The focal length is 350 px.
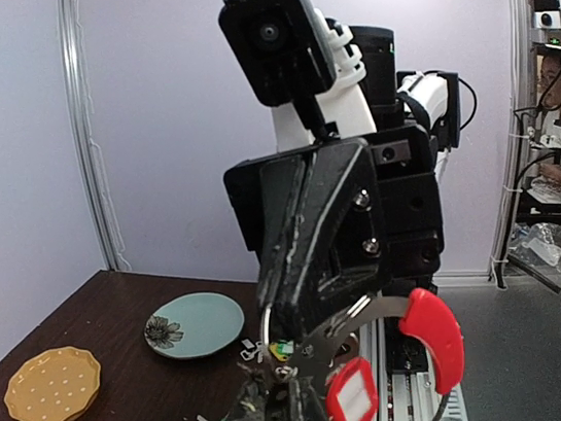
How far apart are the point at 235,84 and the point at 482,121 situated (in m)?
0.518

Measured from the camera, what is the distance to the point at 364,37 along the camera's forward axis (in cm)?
19.0

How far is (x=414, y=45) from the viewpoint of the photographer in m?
0.589

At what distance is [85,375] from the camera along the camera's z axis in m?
0.494

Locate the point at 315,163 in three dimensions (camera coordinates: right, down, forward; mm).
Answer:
(14, -18, 134)

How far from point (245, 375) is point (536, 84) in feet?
2.498

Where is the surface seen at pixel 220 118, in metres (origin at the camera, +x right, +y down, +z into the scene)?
(-0.129, -0.198, 0.725)

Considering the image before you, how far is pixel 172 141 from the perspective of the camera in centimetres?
76.6

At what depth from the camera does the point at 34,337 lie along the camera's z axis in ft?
1.957

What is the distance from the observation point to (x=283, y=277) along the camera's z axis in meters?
0.097

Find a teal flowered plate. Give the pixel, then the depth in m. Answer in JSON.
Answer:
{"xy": [195, 323], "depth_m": 0.644}

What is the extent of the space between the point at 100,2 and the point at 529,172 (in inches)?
41.55

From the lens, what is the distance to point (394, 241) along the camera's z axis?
0.152 m

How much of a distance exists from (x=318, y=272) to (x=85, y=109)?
0.896 meters

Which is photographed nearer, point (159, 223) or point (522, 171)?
point (522, 171)

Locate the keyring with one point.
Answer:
(433,336)

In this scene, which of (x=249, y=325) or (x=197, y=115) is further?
(x=197, y=115)

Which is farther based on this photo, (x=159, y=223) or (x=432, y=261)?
(x=159, y=223)

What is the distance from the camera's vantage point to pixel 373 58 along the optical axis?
0.642ft
